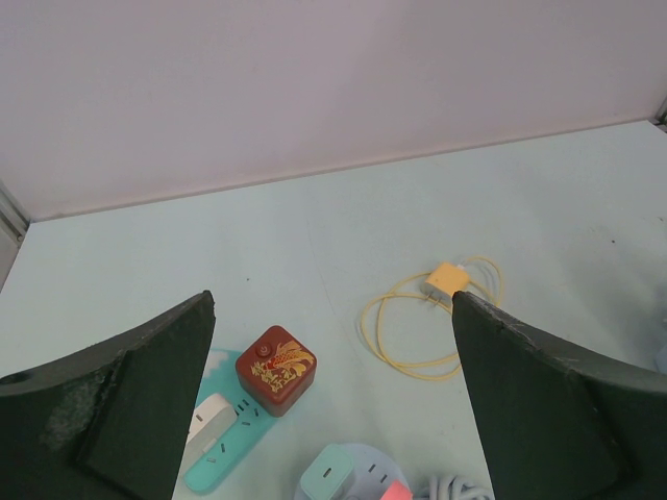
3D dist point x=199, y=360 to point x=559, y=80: 0.774 m.
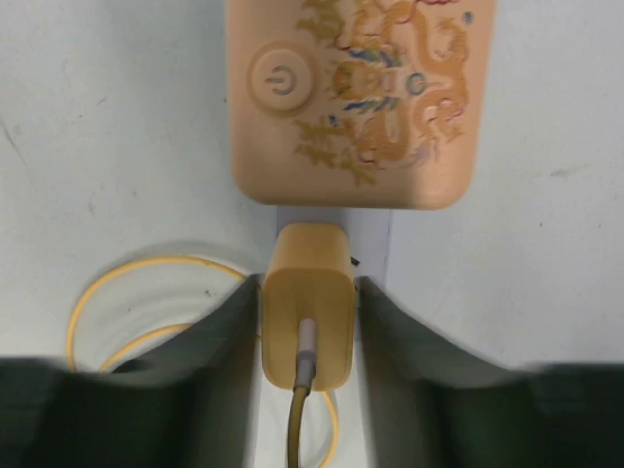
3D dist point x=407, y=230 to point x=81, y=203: 0.145 m.
